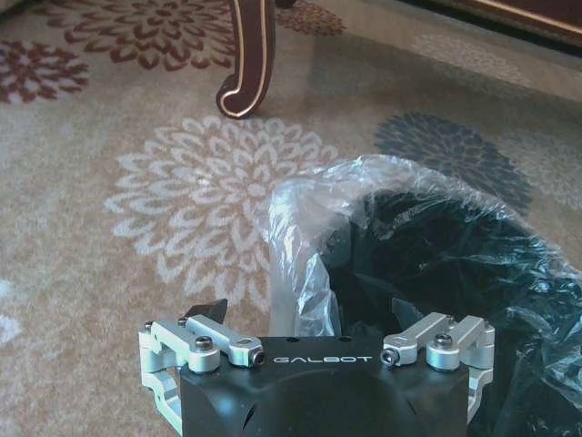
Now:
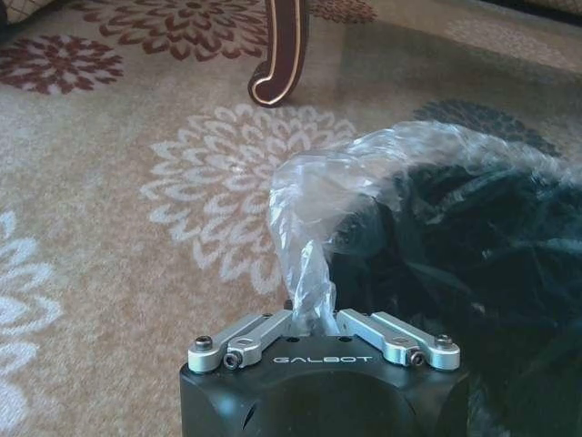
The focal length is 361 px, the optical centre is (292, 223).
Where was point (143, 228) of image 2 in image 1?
[106, 242]
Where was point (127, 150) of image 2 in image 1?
[92, 162]
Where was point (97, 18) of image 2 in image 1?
[62, 24]
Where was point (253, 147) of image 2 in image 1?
[220, 159]
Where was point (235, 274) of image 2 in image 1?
[199, 288]
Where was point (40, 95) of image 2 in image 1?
[1, 104]
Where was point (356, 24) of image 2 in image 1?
[326, 36]
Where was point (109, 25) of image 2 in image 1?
[74, 32]
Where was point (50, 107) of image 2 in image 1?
[10, 117]
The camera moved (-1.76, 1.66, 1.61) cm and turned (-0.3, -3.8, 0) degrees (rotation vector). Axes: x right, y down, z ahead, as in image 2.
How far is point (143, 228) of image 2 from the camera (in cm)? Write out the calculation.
In image 1: (106, 242)
Lens distortion: small
Without the rotation = (106, 242) rotated by (0.3, 3.8, 0) degrees = (135, 240)
Disparity in y = 240 − 228 = 12 px
Pixels from centre = 240 − 223 = 17 px
Depth = (focal length × move down − pixels from centre × move ahead) ÷ disparity = (361 × 1.66 − 17 × 1.61) ÷ 12 = (599.26 − 27.37) ÷ 12 = 571.89 ÷ 12 = 47.7 cm
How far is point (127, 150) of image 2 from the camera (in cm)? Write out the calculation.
In image 1: (92, 162)
Lens distortion: small
Without the rotation = (92, 162) rotated by (0.3, 3.8, 0) degrees = (122, 162)
Disparity in y = 162 − 150 = 12 px
Pixels from centre = 162 − 223 = -61 px
Depth = (focal length × move down − pixels from centre × move ahead) ÷ disparity = (361 × 1.66 − (-61) × 1.61) ÷ 12 = (599.26 − (-98.21)) ÷ 12 = 697.47 ÷ 12 = 58.1 cm
